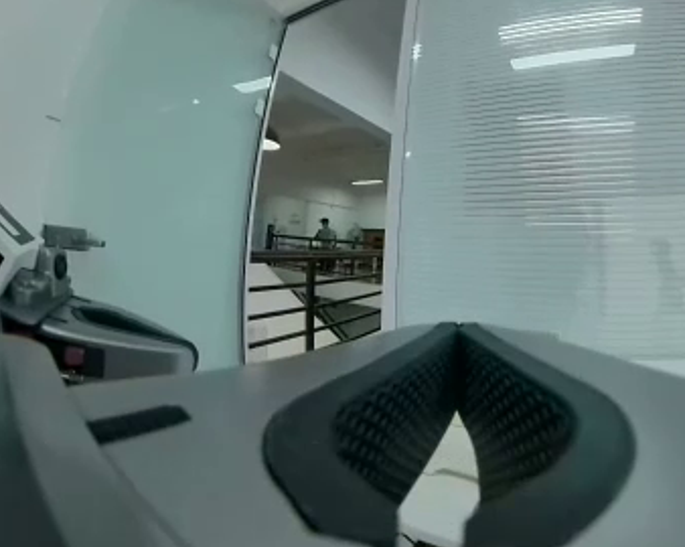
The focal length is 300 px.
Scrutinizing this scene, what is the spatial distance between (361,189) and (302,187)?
973 mm

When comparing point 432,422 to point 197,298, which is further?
point 197,298

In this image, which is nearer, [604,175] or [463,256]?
[604,175]

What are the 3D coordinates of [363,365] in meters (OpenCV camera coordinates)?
(0.005, 0.023, 0.079)

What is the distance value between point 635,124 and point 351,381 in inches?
34.74

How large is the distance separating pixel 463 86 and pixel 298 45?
1605 millimetres

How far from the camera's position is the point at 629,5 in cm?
37.0

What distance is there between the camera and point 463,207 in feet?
2.696

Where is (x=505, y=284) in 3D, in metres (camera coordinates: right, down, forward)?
(0.427, 0.050, 0.757)

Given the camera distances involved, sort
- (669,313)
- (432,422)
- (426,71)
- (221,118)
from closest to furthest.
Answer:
(432,422), (669,313), (426,71), (221,118)

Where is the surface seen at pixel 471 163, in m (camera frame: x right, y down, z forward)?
(0.364, -0.313, 0.791)

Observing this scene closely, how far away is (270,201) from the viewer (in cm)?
441.1

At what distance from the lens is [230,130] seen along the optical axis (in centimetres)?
144.2

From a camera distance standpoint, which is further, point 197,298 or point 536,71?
point 197,298

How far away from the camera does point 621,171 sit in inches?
19.94

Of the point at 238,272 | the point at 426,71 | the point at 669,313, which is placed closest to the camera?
the point at 669,313

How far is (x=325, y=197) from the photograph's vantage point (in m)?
4.124

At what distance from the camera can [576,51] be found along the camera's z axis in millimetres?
520

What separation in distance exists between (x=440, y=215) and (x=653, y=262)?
60.5 cm

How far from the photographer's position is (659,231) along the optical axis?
46.4cm

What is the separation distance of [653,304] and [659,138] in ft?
1.407

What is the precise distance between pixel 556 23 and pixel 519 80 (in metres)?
0.236

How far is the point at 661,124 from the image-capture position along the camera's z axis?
0.407m
